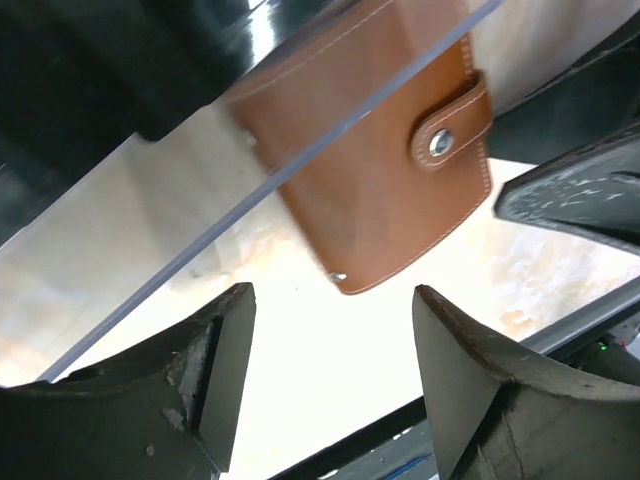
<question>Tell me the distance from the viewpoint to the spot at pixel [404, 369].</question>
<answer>27.5 cm</answer>
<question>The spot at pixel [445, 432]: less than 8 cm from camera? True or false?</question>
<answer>False</answer>
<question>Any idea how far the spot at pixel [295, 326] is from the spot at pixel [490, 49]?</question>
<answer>14.1 cm</answer>
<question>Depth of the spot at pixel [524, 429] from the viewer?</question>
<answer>6.1 cm</answer>
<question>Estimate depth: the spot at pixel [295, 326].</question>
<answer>19.9 cm</answer>
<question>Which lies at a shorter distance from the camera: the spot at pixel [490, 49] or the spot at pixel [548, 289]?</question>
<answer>The spot at pixel [490, 49]</answer>
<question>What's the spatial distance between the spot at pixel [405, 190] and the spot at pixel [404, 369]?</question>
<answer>15.5 cm</answer>
